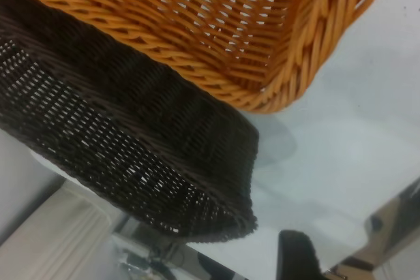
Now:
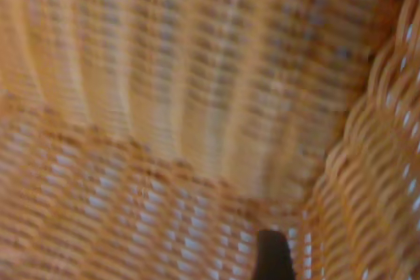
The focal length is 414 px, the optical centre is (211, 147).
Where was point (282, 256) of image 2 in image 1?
on the gripper
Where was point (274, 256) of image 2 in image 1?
on the gripper
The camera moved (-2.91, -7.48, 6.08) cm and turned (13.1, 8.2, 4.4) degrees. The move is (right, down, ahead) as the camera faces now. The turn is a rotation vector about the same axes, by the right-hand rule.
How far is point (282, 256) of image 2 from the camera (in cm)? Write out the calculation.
Same point in image 1: it moves with the camera, so can't triangulate
Depth: about 10.5 cm
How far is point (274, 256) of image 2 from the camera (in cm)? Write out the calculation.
Same point in image 1: it moves with the camera, so can't triangulate
Depth: about 10.4 cm
